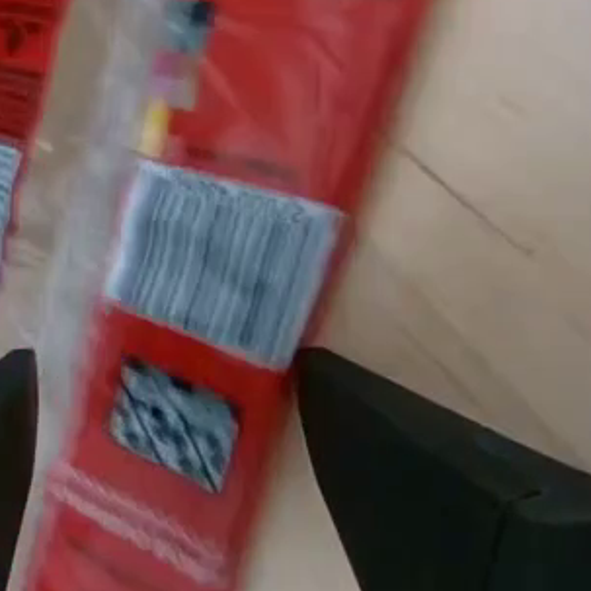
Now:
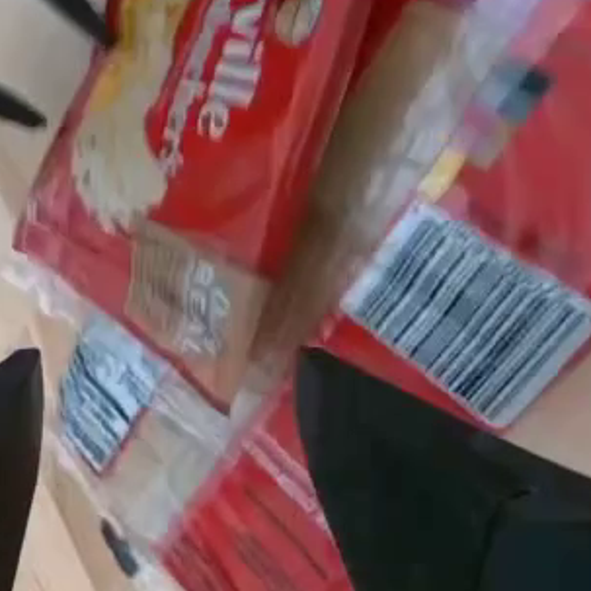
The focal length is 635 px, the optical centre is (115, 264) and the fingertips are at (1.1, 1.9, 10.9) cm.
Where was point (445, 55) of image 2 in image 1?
[120, 16]
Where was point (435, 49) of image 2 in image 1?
[110, 13]
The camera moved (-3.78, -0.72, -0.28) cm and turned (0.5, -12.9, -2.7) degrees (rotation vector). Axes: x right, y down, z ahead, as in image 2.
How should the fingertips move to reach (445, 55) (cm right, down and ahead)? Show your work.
In image 1: (120, 16)
Lens distortion: small
Without the rotation = (120, 16) rotated by (-0.5, 12.9, 2.7) degrees = (277, 19)
Disparity in x = 277 - 445 = -168 px
Pixels from centre = 277 - 115 = 162 px
Depth = (focal length · move right - pixels from centre · move ahead) / disparity = (635 · (-3.78) - 162 · (-0.28)) / (-168) = (-2400.3 - (-45.36)) / (-168) = -2354.94 / (-168) = 14.0 cm
Right of the camera ≈ 7.4 cm
Down from the camera ≈ -4.7 cm
From the fingertips = (right, down, depth) - fingertips = (7.4, -4.7, 14.0) - (1.1, 1.9, 10.9) = (6.3, -6.6, 3.1) cm
Between the fingers? no
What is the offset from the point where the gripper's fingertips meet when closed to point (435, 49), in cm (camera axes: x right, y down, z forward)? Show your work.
In image 1: (110, 13)
Lens distortion: small
Without the rotation = (110, 13) rotated by (-0.5, 12.9, 2.7) degrees = (267, 16)
Disparity in x = 267 - 435 = -168 px
Pixels from centre = 267 - 115 = 152 px
Depth = (focal length · move right - pixels from centre · move ahead) / disparity = (635 · (-3.78) - 152 · (-0.28)) / (-168) = (-2400.3 - (-42.56)) / (-168) = -2357.74 / (-168) = 14.0 cm
Right of the camera ≈ 7.2 cm
Down from the camera ≈ -4.8 cm
From the fingertips = (right, down, depth) - fingertips = (7.2, -4.8, 14.0) - (1.1, 1.9, 10.9) = (6.1, -6.7, 3.1) cm
Between the fingers? no
